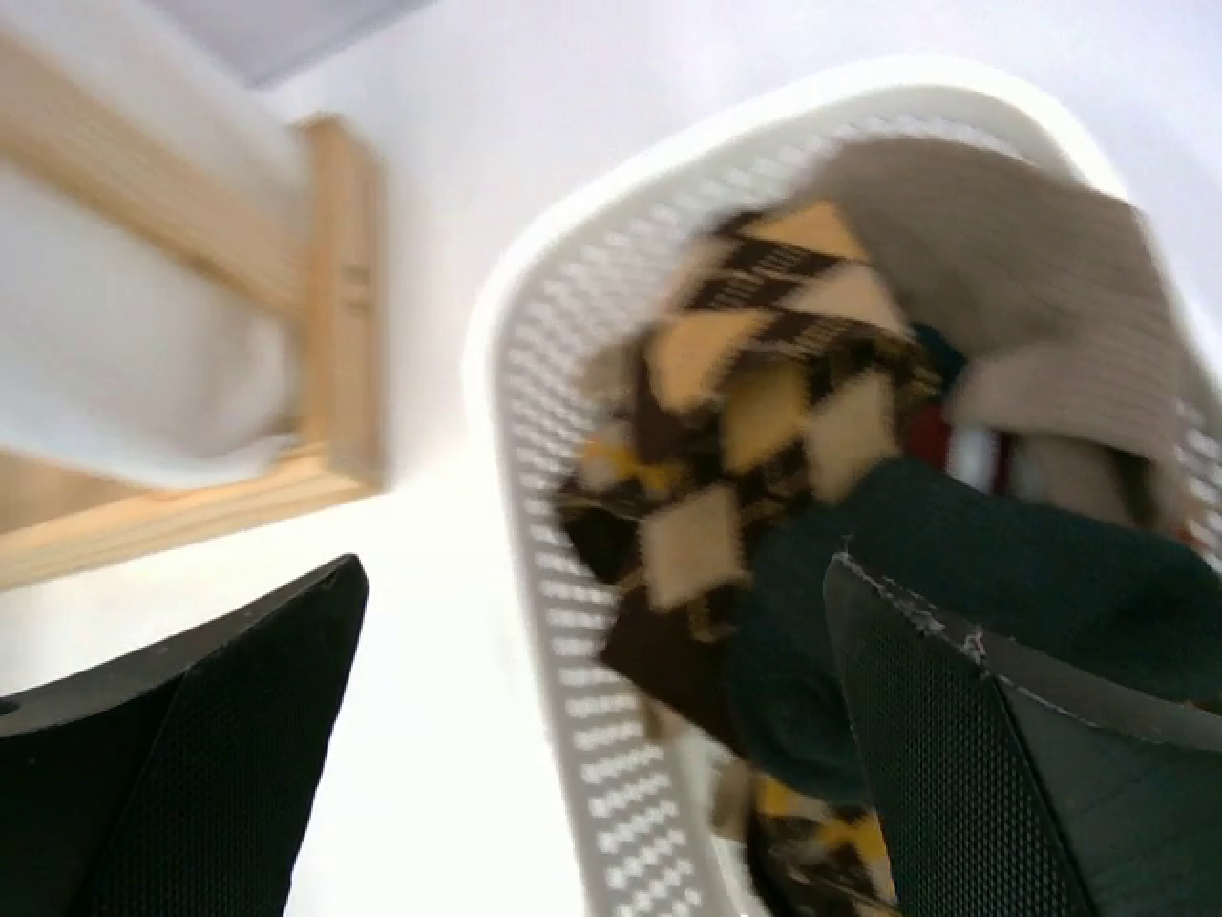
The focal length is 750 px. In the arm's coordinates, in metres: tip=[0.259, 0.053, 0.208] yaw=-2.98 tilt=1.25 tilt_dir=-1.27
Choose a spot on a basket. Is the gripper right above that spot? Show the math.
Basket: pixel (579, 281)
Where the gripper would land: (742, 639)
Error right in the image ≈ -0.063 m
Error up in the image ≈ 0.159 m
Image right, in the arm's axes = (cos(yaw), sin(yaw)) = (cos(-2.98), sin(-2.98)) = (-0.987, -0.161)
Image up, in the arm's axes = (-sin(yaw), cos(yaw)) = (0.161, -0.987)
Move = error right × image right + error up × image up = -0.063 × (-0.987, -0.161) + 0.159 × (0.161, -0.987) = (0.088, -0.147) m
Goal = tip + move = (0.259, 0.053) + (0.088, -0.147) = (0.347, -0.094) m
Distance to move = √(0.088² + (-0.147)²) = 0.171 m
Lined up (within 0.02 m)? 0.171 ≥ 0.02, so no
